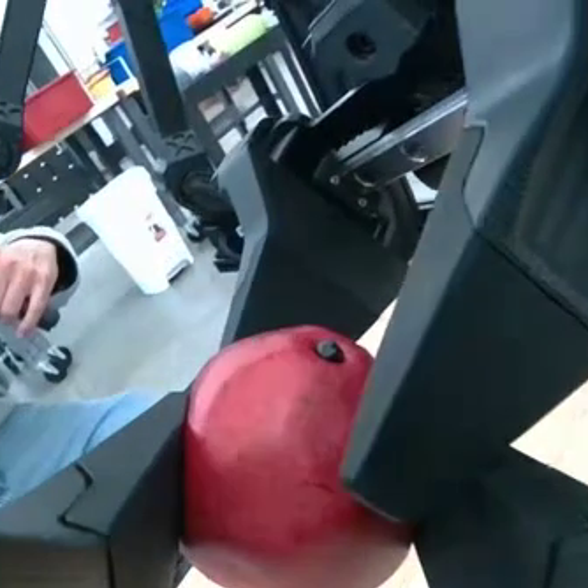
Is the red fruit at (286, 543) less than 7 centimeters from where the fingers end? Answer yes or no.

yes

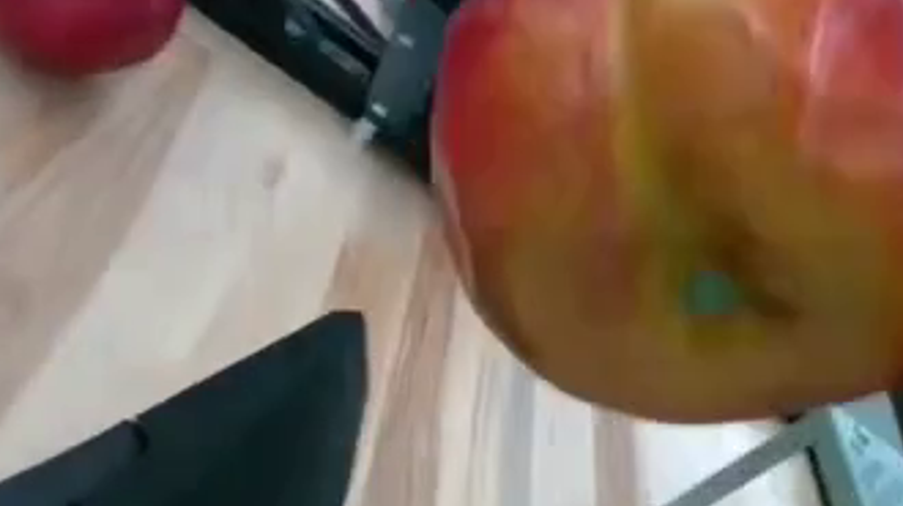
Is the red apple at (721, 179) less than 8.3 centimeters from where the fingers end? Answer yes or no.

yes

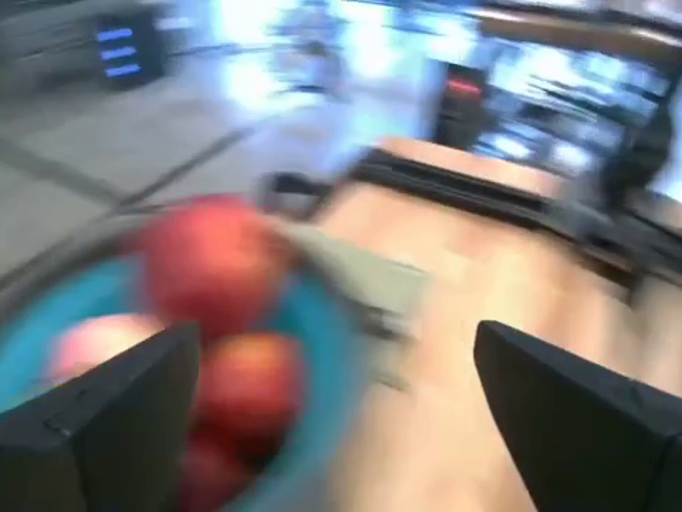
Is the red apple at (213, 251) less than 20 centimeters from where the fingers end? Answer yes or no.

yes

